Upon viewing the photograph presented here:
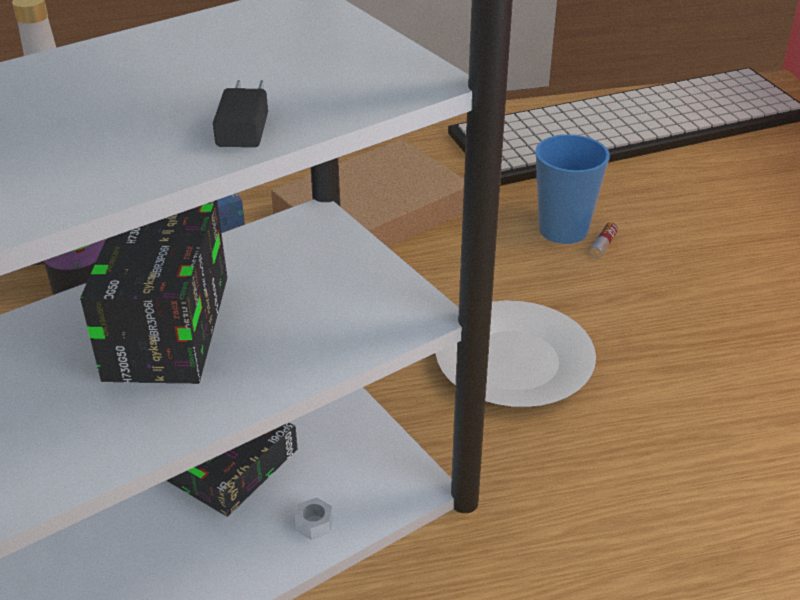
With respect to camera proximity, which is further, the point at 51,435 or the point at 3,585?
the point at 3,585

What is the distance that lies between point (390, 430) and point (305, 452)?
73mm

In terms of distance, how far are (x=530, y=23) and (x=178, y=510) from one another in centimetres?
261.9

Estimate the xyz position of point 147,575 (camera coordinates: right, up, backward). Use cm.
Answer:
(-18.1, -19.7, -74.1)

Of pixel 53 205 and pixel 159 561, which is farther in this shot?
pixel 159 561

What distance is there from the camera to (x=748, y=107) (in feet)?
4.18

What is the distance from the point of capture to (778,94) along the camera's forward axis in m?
1.30

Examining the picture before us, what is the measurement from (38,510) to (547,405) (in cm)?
46.1

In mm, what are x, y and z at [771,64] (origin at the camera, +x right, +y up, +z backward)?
(1228, 778, -3415)

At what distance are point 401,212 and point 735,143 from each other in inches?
17.64

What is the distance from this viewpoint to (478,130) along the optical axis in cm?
59.1

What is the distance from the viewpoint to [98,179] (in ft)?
1.67

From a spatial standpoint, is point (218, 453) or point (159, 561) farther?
point (159, 561)

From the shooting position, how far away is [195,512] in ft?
2.58

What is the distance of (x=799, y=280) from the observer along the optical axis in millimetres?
1029

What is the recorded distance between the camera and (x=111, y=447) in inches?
23.74

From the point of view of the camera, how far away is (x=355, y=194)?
109.1 centimetres
